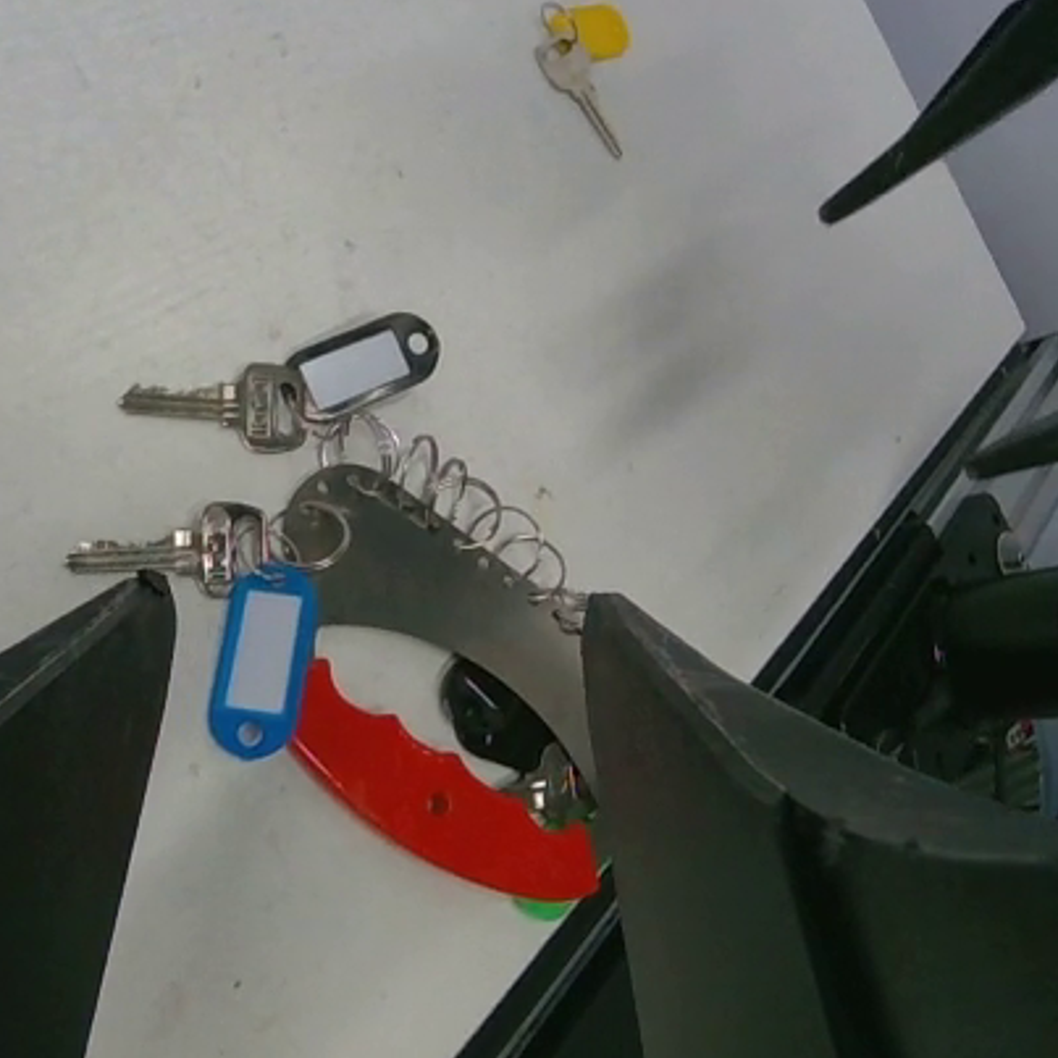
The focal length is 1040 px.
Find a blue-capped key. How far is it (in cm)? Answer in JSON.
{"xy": [258, 676], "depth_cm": 25.9}
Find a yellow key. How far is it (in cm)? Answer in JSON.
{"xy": [597, 24], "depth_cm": 42.3}
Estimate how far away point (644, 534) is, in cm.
37.0
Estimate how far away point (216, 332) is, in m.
0.286
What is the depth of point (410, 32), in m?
0.361
